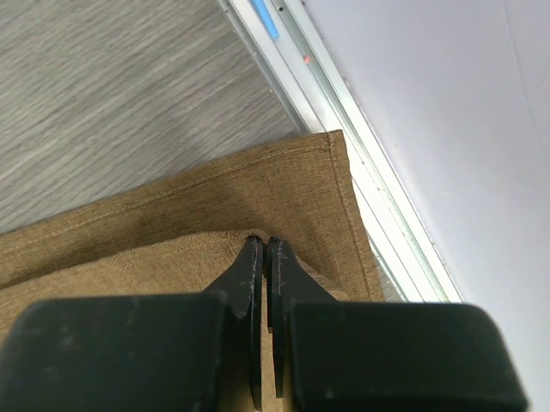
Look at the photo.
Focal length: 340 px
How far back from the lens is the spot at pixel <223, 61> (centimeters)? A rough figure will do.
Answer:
18
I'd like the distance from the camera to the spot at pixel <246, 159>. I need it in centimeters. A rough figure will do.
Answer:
19
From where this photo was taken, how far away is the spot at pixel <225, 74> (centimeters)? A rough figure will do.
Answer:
18
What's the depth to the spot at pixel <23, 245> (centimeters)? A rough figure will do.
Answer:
18
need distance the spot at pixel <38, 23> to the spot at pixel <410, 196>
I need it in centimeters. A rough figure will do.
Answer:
24
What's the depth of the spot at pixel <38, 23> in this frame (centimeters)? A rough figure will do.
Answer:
16
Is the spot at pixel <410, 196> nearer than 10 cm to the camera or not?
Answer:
Nope
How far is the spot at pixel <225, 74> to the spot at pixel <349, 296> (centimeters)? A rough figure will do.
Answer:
15
